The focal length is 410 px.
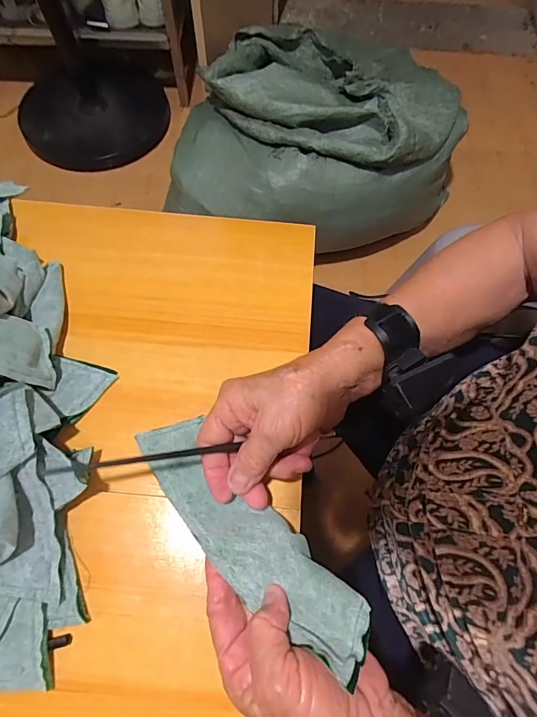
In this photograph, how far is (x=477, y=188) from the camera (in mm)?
1267

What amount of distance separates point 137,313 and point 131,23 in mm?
1076

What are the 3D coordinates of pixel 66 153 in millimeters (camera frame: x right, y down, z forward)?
(-563, -571, 1132)

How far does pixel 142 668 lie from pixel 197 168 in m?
0.84

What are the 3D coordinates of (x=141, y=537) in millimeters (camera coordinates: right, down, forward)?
(-102, 144, 332)

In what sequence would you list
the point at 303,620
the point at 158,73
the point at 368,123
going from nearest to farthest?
the point at 303,620 → the point at 368,123 → the point at 158,73

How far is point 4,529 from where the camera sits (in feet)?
0.96

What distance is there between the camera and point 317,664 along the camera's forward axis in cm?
23.3

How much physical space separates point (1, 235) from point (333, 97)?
70.9 cm

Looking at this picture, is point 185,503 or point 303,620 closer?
point 303,620

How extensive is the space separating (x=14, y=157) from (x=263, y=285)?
42.97 inches

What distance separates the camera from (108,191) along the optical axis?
1107 mm

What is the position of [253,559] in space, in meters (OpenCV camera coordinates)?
(-0.010, 0.138, 0.283)

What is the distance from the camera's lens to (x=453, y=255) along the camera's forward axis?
344 millimetres

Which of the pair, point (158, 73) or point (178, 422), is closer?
point (178, 422)

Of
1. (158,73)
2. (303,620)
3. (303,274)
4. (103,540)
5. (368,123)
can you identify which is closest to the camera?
(303,620)

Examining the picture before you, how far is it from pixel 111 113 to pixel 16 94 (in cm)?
29.7

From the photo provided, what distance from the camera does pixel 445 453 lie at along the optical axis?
0.31m

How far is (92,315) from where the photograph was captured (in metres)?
0.41

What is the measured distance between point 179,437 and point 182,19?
1.10 meters

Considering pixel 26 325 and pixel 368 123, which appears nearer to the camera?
pixel 26 325

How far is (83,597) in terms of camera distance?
1.031 feet

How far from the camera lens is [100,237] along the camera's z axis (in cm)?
44.0
